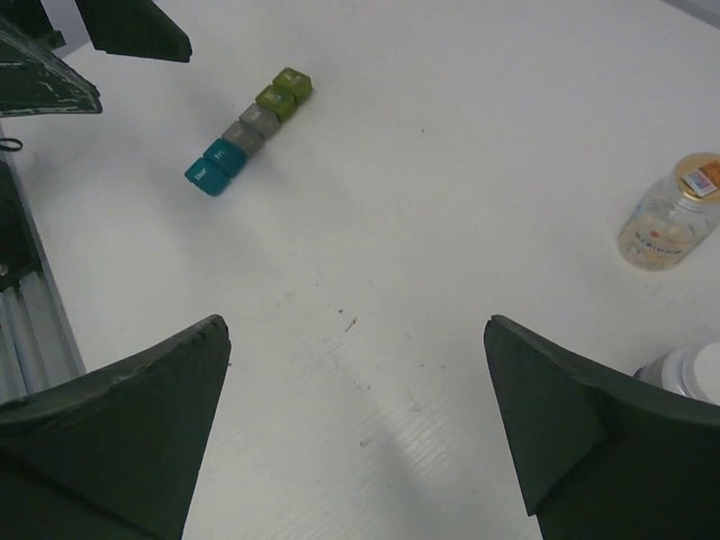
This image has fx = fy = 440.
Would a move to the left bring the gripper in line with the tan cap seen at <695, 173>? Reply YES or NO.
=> NO
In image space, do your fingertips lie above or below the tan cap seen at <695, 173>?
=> below
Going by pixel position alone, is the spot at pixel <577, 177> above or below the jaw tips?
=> above
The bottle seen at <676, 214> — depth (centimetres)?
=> ~29.0 cm
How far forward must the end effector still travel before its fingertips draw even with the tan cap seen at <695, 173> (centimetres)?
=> ~14.5 cm
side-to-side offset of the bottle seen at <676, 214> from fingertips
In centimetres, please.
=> right: 21.2 cm
